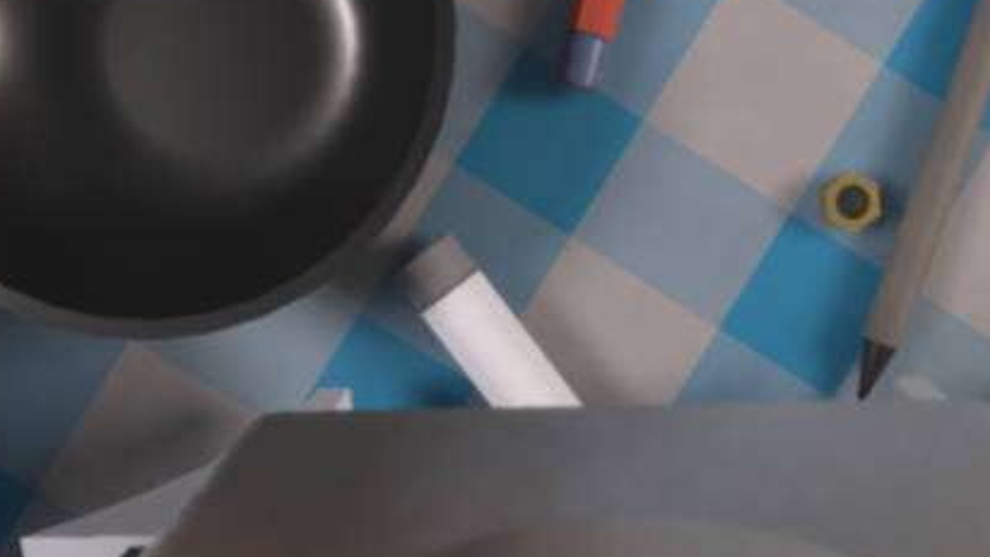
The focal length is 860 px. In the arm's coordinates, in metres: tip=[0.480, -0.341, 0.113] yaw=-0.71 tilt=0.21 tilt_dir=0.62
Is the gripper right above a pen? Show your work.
Pen: pixel (971, 80)
Spot straight below the gripper: (616, 382)
Offset right in the image ≈ 0.065 m
Offset up in the image ≈ 0.055 m
Image right, in the arm's axes = (cos(yaw), sin(yaw)) = (cos(-0.71), sin(-0.71)) = (0.758, -0.652)
Image up, in the arm's axes = (-sin(yaw), cos(yaw)) = (0.652, 0.758)
Move = offset right * image right + offset up * image up = 0.065 * (0.758, -0.652) + 0.055 * (0.652, 0.758) = (0.085, -0.001) m
Target = tip + move = (0.480, -0.341) + (0.085, -0.001) = (0.565, -0.342) m
Distance to move = sqrt(0.085^2 + (-0.001)^2) = 0.085 m
Lined up (within 0.02 m)? 0.085 >= 0.02, so no
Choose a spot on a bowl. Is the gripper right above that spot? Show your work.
Bowl: pixel (172, 27)
Spot straight below the gripper: (616, 382)
Offset right in the image ≈ -0.079 m
Offset up in the image ≈ 0.067 m
Image right, in the arm's axes = (cos(yaw), sin(yaw)) = (cos(-0.71), sin(-0.71)) = (0.758, -0.652)
Image up, in the arm's axes = (-sin(yaw), cos(yaw)) = (0.652, 0.758)
Move = offset right * image right + offset up * image up = -0.079 * (0.758, -0.652) + 0.067 * (0.652, 0.758) = (-0.016, 0.102) m
Target = tip + move = (0.480, -0.341) + (-0.016, 0.102) = (0.464, -0.239) m
Distance to move = sqrt((-0.016)^2 + 0.102^2) = 0.103 m
Lined up (within 0.02 m)? 0.103 >= 0.02, so no
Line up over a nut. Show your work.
Nut: pixel (865, 201)
Spot straight below the gripper: (616, 382)
Offset right in the image ≈ 0.046 m
Offset up in the image ≈ 0.033 m
Image right, in the arm's axes = (cos(yaw), sin(yaw)) = (cos(-0.71), sin(-0.71)) = (0.758, -0.652)
Image up, in the arm's axes = (-sin(yaw), cos(yaw)) = (0.652, 0.758)
Move = offset right * image right + offset up * image up = 0.046 * (0.758, -0.652) + 0.033 * (0.652, 0.758) = (0.056, -0.005) m
Target = tip + move = (0.480, -0.341) + (0.056, -0.005) = (0.536, -0.346) m
Distance to move = sqrt(0.056^2 + (-0.005)^2) = 0.056 m
Lined up before moving (within 0.02 m)? 0.056 >= 0.02, so no
